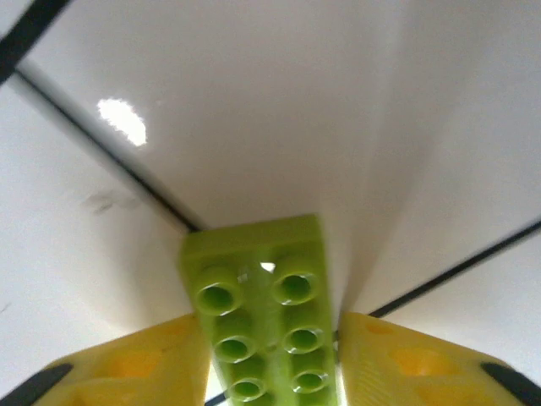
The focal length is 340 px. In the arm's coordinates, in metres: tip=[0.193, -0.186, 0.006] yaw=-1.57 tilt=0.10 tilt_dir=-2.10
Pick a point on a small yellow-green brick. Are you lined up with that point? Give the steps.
Small yellow-green brick: at (254, 288)
Spot straight below the gripper: (273, 326)
Offset right in the image ≈ -0.006 m
Offset up in the image ≈ 0.021 m
Image right, in the arm's axes = (cos(yaw), sin(yaw)) = (cos(-1.57), sin(-1.57)) = (0.001, -1.000)
Image up, in the arm's axes = (-sin(yaw), cos(yaw)) = (1.000, 0.001)
Move = offset right × image right + offset up × image up = -0.006 × (0.001, -1.000) + 0.021 × (1.000, 0.001) = (0.021, 0.006) m
Goal = tip + move = (0.193, -0.186) + (0.021, 0.006) = (0.214, -0.180) m
Length of the move = √(0.021² + 0.006²) = 0.022 m
Lined up (within 0.02 m)? 0.022 ≥ 0.02, so no
